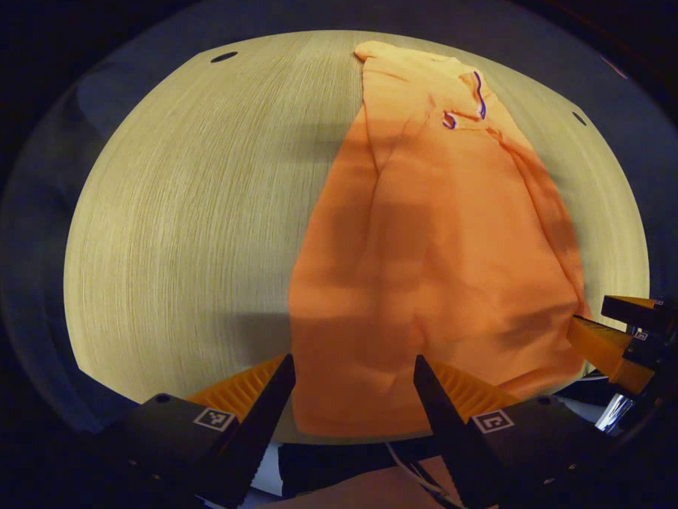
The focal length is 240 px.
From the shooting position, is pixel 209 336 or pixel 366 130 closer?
pixel 209 336

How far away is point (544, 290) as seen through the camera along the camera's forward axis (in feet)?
0.557

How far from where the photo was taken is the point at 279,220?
18.9 cm

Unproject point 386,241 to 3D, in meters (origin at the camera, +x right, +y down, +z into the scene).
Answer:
(0.037, -0.012, 0.182)

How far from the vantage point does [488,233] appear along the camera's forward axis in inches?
7.16

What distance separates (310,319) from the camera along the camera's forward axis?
17.4 centimetres

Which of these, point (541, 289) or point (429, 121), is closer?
point (541, 289)

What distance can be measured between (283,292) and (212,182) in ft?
0.450

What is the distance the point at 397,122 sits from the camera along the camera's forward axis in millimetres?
203

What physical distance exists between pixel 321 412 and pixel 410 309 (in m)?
0.125

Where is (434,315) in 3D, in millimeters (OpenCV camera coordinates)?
(74, 54, 170)

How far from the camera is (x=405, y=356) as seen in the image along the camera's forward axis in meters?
0.166

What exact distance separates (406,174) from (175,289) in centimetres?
23.5

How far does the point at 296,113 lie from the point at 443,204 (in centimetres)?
18.7

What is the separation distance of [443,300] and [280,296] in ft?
0.417

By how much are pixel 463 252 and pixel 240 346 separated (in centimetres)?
20.3

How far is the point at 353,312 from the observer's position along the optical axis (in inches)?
6.81

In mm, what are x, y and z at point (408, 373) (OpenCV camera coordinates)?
(55, 109, 164)

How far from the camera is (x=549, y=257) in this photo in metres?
0.178

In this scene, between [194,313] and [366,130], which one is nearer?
[194,313]

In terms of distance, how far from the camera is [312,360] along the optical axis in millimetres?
167
